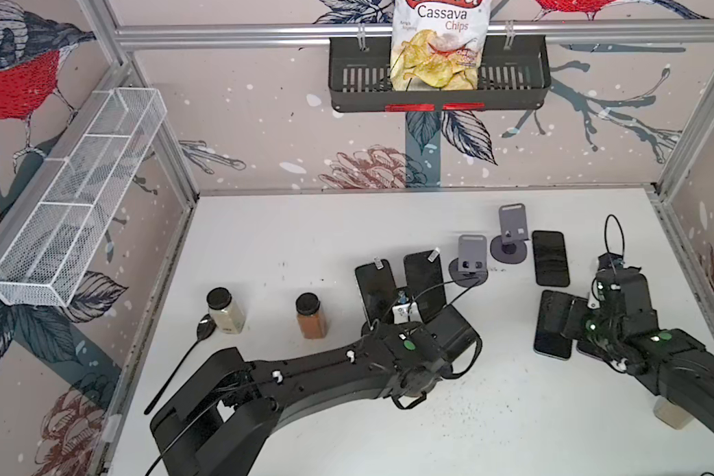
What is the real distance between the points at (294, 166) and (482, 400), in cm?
70.2
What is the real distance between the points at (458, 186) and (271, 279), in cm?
52.0
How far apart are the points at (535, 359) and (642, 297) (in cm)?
32.9
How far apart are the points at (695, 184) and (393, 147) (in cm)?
72.4
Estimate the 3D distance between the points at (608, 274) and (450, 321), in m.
0.240
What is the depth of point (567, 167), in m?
1.232
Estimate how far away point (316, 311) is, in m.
0.917
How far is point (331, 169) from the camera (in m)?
1.240
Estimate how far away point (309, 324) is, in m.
0.943
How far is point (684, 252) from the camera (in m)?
1.176
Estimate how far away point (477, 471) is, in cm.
83.1
